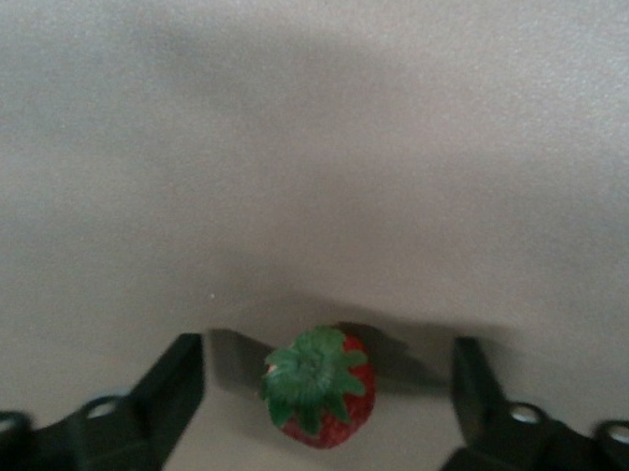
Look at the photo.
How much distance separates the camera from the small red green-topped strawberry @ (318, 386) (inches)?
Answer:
approx. 5.0 in
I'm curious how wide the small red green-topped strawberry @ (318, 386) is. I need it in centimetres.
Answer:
approx. 3.0 cm
